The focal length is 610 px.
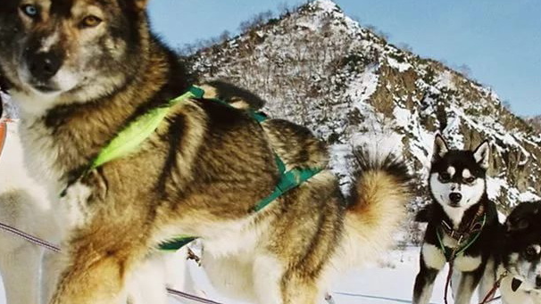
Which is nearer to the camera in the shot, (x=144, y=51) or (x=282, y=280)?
(x=144, y=51)

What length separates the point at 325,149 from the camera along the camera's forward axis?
3343mm

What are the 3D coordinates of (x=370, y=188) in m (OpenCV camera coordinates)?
(0.60, 0.22, 3.65)

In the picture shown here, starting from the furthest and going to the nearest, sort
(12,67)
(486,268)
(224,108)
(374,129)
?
(374,129) > (486,268) > (224,108) > (12,67)

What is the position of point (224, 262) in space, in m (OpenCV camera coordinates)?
(-0.24, 0.57, 3.11)

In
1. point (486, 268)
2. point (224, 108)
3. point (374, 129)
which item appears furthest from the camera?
point (374, 129)

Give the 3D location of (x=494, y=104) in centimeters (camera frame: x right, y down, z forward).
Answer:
(1364, -288, 3700)

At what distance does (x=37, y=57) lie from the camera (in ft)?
6.73

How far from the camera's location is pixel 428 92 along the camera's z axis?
3334cm

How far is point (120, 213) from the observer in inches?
89.7

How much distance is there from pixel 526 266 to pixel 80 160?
11.8ft

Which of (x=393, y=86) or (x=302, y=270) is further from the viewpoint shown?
(x=393, y=86)

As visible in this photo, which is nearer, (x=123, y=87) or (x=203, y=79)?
(x=123, y=87)

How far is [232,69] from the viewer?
1438 inches

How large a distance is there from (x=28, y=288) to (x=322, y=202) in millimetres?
1508

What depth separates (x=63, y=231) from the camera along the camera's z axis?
230cm

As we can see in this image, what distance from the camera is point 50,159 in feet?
7.57

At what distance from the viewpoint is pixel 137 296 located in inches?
111

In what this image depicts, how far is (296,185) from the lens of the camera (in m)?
3.02

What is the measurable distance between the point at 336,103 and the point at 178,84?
1165 inches

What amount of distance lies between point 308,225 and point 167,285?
3.46ft

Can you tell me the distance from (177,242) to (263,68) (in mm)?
33981

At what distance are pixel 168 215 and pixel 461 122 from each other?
99.4 ft
